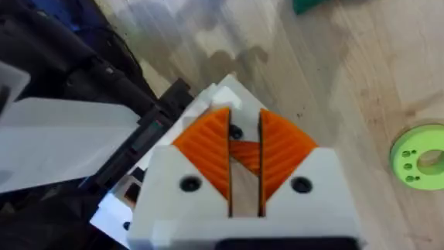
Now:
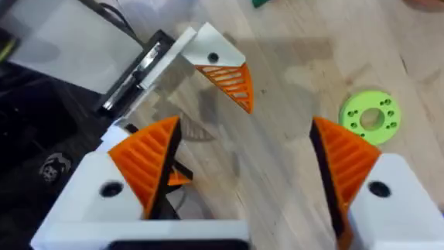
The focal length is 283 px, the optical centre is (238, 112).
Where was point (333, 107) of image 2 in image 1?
[384, 139]
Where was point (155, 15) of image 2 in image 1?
[172, 21]
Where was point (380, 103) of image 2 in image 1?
out of view
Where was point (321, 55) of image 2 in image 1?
[378, 78]
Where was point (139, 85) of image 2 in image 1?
[134, 162]
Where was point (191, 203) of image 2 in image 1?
hidden
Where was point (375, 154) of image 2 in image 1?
on the gripper
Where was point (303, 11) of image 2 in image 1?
[362, 22]
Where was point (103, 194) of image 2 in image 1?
on the gripper
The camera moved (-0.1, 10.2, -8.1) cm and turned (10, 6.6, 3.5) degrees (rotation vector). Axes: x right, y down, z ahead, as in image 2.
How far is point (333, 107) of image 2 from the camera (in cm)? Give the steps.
Match in image 1: (384, 139)
Lens distortion: small
Without the rotation = (384, 139) rotated by (-10, -6.6, -3.5) degrees = (351, 180)
Shift in y = 180 - 107 = 73 px
Pixels from centre = 180 - 112 = 68 px
Depth = (focal length * move down - pixels from centre * move ahead) / shift = (283 * 10.2 - 68 * (-8.1)) / 73 = (2886.6 - (-550.8)) / 73 = 3437.4 / 73 = 47.1 cm
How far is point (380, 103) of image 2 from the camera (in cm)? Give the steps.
Match in image 1: out of view, so can't triangulate
Depth ~ 44.9 cm
